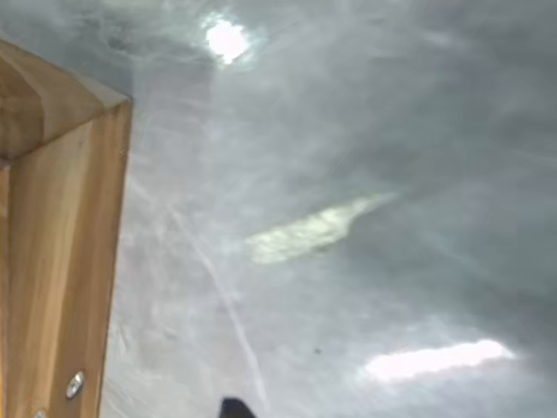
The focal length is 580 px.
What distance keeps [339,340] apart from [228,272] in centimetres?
2.4

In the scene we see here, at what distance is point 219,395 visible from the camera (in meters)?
0.149

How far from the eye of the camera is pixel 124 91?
12.4cm

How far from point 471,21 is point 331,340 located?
0.201 ft

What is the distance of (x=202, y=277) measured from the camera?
0.446 feet

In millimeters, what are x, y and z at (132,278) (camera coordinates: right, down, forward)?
(-36, 17, 146)

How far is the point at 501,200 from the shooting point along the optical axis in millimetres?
103

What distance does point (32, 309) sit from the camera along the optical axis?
116 mm

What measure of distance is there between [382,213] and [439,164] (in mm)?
13

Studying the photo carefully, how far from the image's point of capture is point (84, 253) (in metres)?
0.128

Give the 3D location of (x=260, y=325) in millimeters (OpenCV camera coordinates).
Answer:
(-5, 22, 134)

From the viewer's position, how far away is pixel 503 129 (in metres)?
0.098

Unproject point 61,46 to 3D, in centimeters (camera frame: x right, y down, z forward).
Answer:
(-4.9, -3.5, 12.5)

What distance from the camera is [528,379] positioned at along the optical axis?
11.4 cm

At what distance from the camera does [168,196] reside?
13.0 cm

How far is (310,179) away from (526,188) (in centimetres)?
3.1

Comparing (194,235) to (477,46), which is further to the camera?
(194,235)

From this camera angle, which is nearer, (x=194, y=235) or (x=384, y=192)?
(x=384, y=192)

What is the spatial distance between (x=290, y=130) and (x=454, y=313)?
3.7 cm
